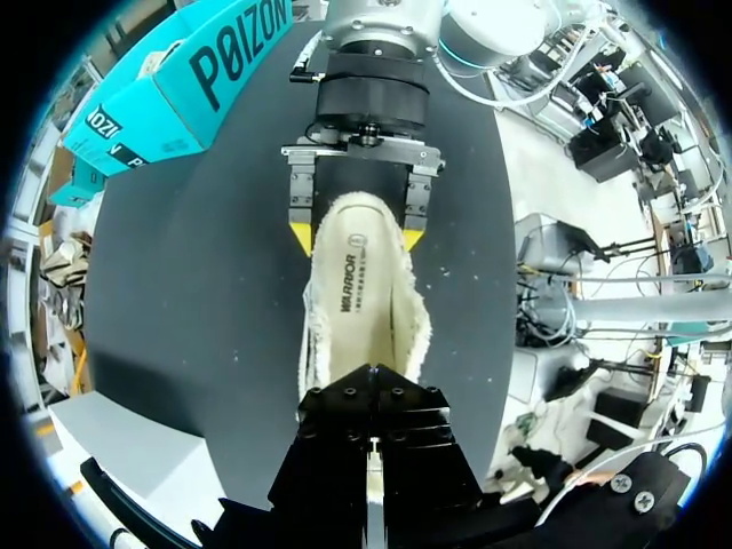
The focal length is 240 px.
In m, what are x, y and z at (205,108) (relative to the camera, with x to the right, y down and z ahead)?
(-0.205, -0.212, 0.184)

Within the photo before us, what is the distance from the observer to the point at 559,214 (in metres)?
1.258

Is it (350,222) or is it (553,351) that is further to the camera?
(553,351)

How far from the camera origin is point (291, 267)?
0.231m

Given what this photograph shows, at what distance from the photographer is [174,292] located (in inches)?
8.03

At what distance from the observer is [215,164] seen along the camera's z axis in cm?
22.4

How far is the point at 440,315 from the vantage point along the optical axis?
25.2 centimetres

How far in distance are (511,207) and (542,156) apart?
1.697m

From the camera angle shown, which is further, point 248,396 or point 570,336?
point 570,336

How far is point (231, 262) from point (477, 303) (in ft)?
0.901

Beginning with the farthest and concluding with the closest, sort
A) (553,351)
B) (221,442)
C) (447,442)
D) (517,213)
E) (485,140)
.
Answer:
(517,213)
(553,351)
(485,140)
(221,442)
(447,442)

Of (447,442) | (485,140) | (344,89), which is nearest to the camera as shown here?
(447,442)

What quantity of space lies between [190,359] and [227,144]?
0.261 metres

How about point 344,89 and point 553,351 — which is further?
point 553,351

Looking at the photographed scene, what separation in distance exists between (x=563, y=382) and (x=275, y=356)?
3.689 feet

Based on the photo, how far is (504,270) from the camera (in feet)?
0.897

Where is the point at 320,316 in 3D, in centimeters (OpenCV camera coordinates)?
(-3.2, 2.2, 14.9)

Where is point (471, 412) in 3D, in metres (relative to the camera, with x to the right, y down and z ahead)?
(0.123, 0.162, 0.248)

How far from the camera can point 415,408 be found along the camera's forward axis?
0.075m

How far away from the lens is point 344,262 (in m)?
0.206

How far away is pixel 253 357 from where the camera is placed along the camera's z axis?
216 millimetres

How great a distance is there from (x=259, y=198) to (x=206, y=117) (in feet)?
0.483

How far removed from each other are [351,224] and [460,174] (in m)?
0.172
